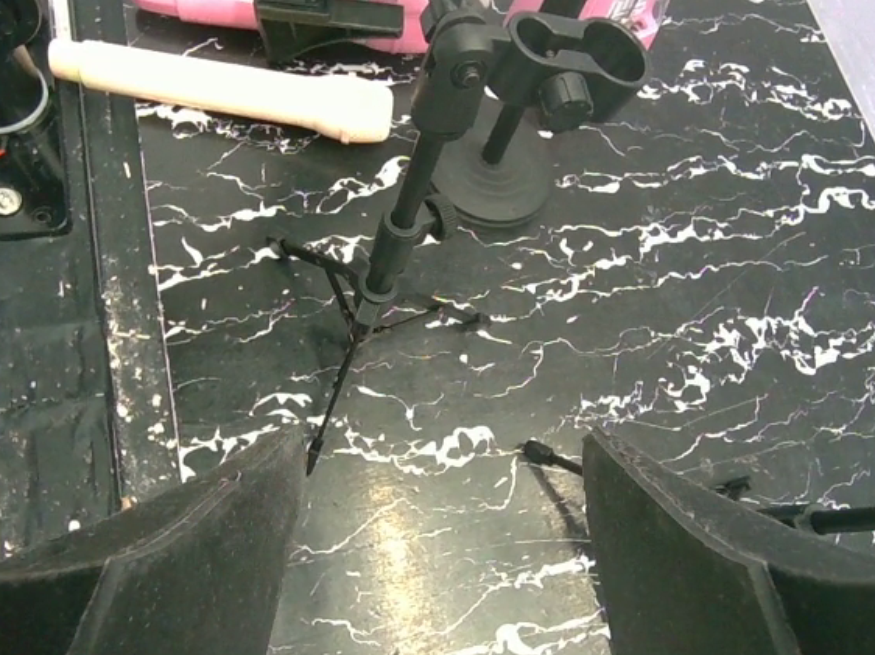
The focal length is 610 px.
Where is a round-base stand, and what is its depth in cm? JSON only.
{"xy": [497, 198], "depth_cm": 47.5}
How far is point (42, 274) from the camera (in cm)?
39.0
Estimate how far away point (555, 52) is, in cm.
19.9
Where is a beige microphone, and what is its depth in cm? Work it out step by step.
Pixel: (347, 109)
Endpoints: (48, 49), (390, 118)
Size in the image = √((390 - 48)² + (118 - 49)²) = 349 px
True size ≈ 23.5 cm
Distance from the camera = focal length · true size / size in the image = 610 · 23.5 / 349 = 41.1 cm
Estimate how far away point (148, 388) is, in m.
0.39
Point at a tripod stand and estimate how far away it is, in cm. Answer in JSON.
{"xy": [573, 70], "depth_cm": 19.0}
